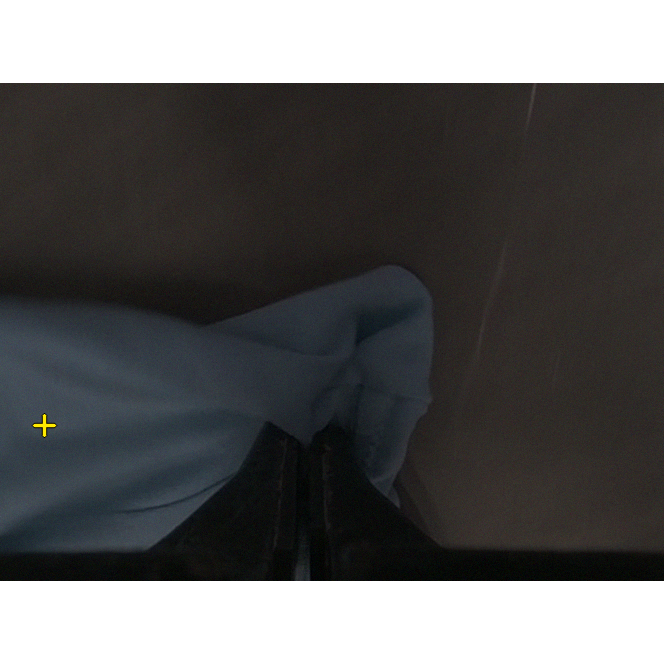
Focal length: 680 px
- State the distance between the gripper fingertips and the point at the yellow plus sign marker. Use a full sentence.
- The gap from the gripper tips to the point at the yellow plus sign marker is around 61 mm.
